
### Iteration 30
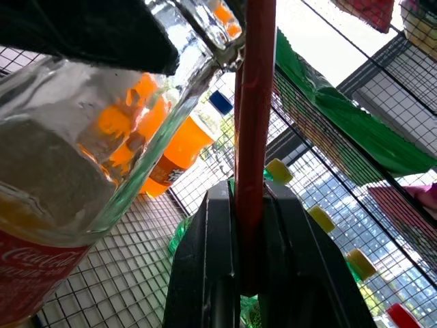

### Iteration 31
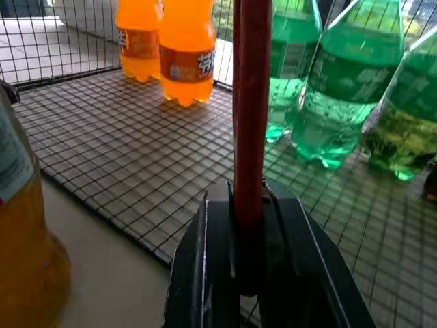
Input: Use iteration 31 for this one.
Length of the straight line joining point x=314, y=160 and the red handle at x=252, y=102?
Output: 22.1 centimetres
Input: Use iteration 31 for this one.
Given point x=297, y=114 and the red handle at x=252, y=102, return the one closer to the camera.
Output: The red handle at x=252, y=102
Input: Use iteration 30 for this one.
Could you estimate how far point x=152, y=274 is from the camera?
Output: 29.2 centimetres
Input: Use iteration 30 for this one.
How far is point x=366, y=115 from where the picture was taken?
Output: 17.1 centimetres
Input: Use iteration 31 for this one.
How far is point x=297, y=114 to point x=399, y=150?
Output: 9.6 centimetres
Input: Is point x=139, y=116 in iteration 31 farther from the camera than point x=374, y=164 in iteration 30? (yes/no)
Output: Yes
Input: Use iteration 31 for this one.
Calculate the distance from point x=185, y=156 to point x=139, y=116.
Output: 8.9 centimetres
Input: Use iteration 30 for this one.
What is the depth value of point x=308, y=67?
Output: 20.6 centimetres
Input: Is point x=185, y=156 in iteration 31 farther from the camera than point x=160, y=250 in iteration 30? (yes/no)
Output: No
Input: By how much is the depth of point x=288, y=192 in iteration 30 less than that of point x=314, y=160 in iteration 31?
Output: 18.1 centimetres
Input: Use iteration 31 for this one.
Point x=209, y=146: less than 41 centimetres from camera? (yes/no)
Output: Yes
